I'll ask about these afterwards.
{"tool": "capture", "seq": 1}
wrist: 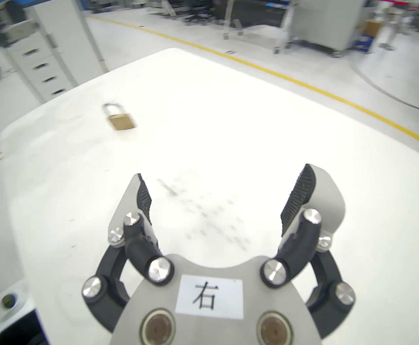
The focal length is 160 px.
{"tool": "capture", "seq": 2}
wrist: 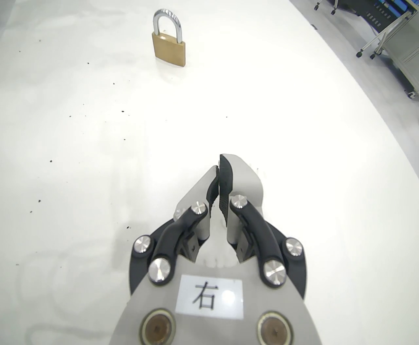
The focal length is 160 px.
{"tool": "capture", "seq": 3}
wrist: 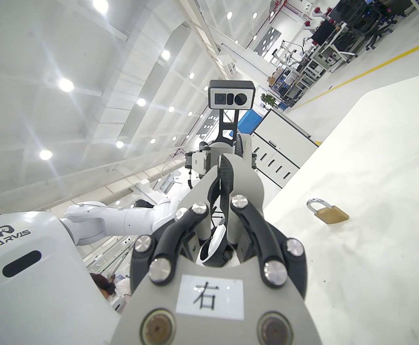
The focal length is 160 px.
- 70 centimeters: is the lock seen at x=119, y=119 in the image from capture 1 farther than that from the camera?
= Nope
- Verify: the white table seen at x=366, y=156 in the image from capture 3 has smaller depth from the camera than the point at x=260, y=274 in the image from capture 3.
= Nope
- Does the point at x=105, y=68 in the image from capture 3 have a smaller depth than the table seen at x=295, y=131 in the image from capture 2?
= Nope
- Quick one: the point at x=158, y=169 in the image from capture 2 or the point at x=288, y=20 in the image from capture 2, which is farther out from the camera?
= point at x=288, y=20 in the image from capture 2
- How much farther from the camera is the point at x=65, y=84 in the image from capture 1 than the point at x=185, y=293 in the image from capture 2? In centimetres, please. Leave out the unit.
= 156.5
